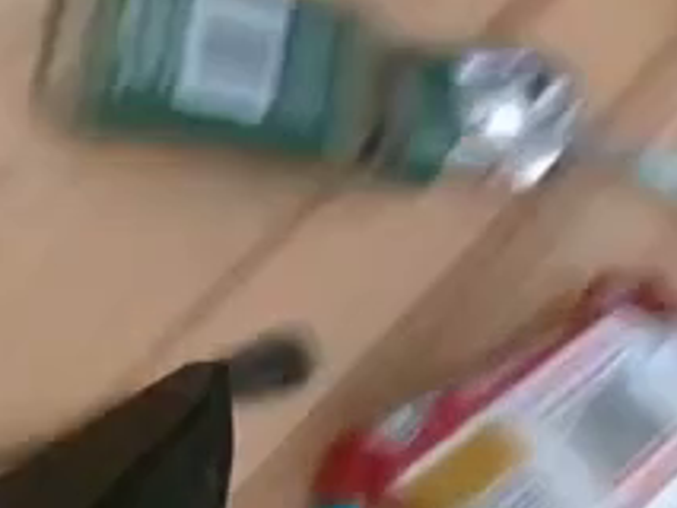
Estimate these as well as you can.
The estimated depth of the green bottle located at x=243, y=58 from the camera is 25.1 cm.
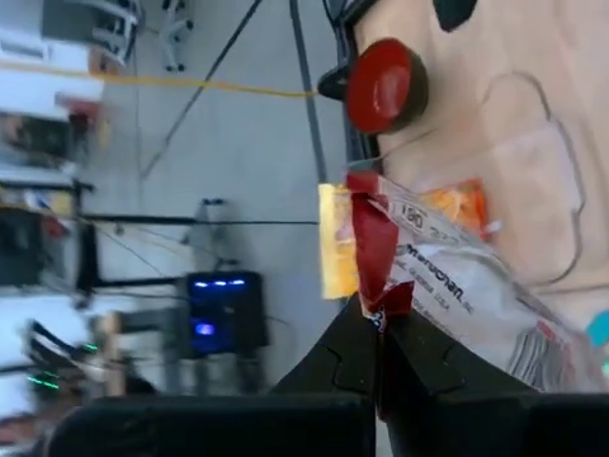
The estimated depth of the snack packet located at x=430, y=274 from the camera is 11.4 cm.
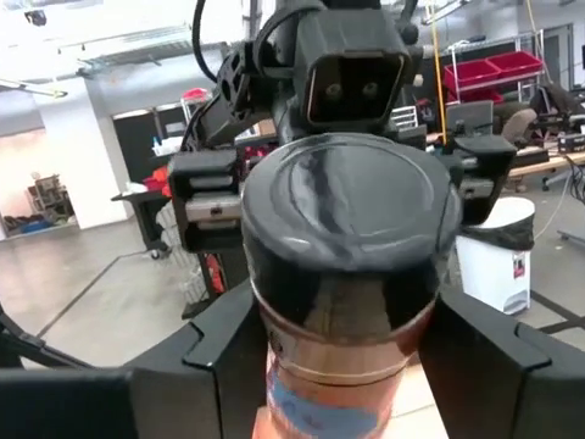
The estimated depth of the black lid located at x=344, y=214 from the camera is 7.7 cm.
